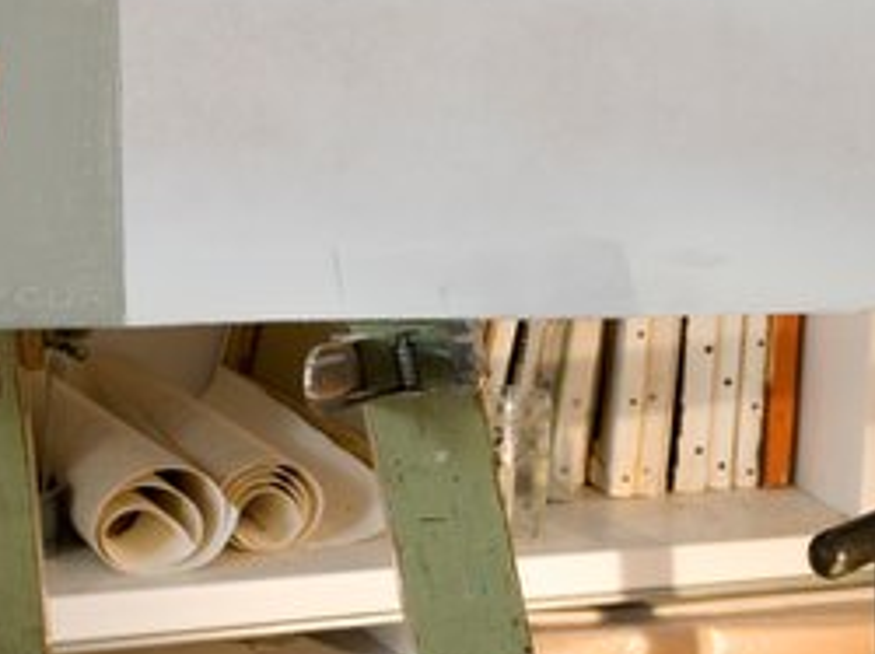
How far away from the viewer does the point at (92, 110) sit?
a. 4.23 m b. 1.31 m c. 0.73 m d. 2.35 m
b. 1.31 m
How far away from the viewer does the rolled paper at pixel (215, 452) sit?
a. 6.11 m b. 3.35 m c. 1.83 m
c. 1.83 m
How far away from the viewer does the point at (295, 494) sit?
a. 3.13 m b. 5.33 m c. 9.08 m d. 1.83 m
d. 1.83 m
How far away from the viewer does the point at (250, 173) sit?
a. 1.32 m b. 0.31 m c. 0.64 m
a. 1.32 m
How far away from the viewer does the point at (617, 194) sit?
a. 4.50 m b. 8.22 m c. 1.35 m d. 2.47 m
c. 1.35 m
